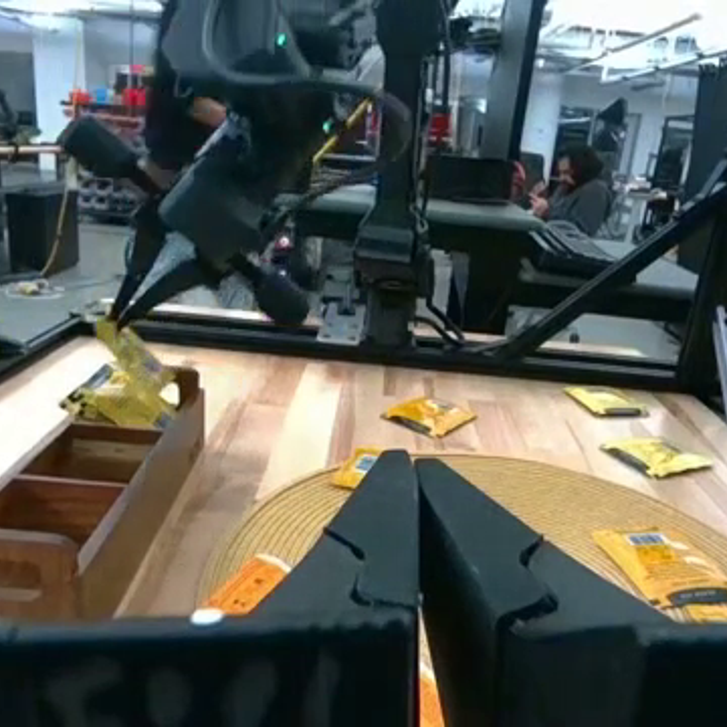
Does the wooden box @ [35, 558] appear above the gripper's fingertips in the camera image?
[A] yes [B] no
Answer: [B] no
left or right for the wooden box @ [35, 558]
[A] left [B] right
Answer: [A] left
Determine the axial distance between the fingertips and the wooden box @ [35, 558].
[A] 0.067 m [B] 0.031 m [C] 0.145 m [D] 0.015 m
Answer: [C] 0.145 m
